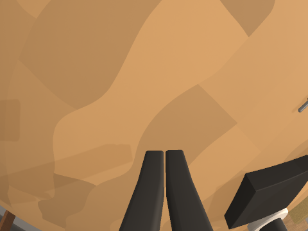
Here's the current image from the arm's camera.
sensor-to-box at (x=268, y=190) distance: 11.7 cm
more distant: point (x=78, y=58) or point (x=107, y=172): Point (x=107, y=172)
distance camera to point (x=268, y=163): 13.3 cm
